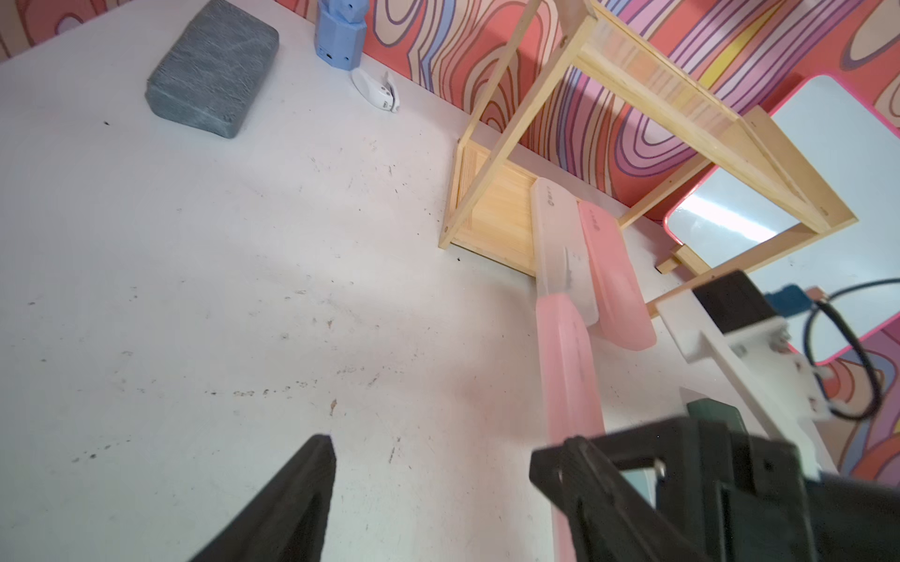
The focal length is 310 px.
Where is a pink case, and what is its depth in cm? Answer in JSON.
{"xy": [626, 324], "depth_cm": 37.9}
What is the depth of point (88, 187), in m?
0.24
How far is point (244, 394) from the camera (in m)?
0.22
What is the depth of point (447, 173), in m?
0.43
